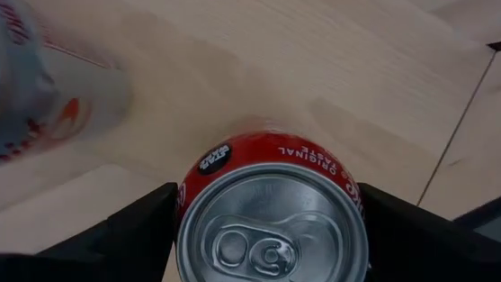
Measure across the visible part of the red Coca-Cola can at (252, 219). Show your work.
Actual size ~ 5.1 cm
Endpoints: (178, 219), (362, 219)
Size in pixels = 362 - 178 = 184 px
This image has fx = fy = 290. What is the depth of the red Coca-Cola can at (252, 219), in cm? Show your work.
Depth = focal length * actual size / size in pixels = 290 * 5.1 / 184 = 8.0 cm
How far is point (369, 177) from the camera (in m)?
0.23
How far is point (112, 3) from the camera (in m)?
0.19
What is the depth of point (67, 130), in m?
0.12
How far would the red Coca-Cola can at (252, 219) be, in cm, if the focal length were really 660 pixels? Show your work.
Depth = focal length * actual size / size in pixels = 660 * 5.1 / 184 = 18.3 cm
